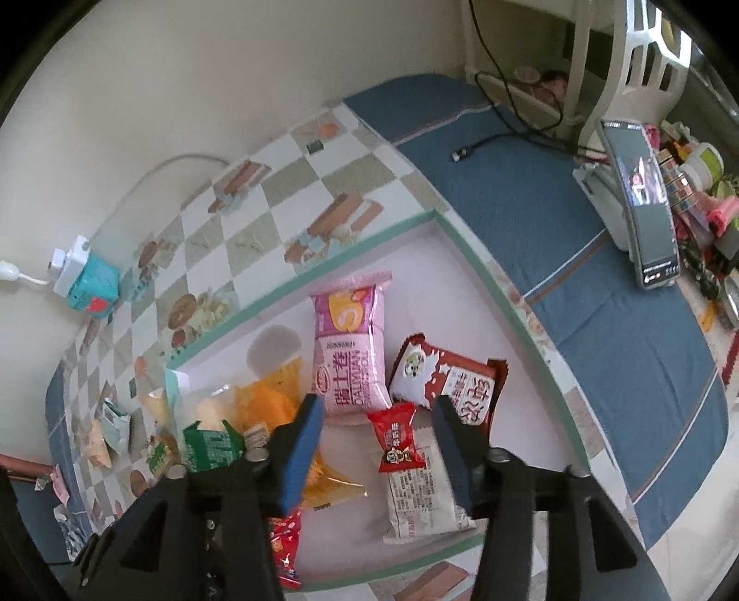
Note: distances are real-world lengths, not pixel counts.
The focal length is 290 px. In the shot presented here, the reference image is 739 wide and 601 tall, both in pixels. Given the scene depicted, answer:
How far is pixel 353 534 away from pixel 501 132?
438 millimetres

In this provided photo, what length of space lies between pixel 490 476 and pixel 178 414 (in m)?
0.267

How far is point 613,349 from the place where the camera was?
0.175 m

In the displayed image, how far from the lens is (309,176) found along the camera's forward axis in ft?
0.955

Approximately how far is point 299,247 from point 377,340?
0.135 metres

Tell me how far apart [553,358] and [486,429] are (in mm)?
82

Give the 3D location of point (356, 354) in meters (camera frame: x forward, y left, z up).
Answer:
(0.180, 0.011, -0.018)

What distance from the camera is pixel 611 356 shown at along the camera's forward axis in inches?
6.85

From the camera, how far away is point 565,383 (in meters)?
0.178

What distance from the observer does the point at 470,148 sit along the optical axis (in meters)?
0.257

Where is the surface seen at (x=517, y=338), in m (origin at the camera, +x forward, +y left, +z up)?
(0.183, -0.101, -0.009)

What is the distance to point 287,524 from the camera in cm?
16.8

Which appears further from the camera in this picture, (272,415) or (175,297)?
(175,297)

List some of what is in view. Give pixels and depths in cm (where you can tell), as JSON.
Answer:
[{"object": "white packet", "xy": [423, 499], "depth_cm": 15.5}, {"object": "pink packet", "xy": [349, 352], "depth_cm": 18.0}, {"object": "small red candy", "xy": [397, 437], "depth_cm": 15.8}, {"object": "phone", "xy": [645, 204]}, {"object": "brown-and-white packet", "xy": [451, 384], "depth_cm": 17.2}]

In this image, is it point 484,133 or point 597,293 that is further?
point 484,133

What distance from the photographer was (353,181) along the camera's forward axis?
272 mm

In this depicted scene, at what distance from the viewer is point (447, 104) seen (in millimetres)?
291

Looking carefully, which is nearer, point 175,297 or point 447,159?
point 447,159
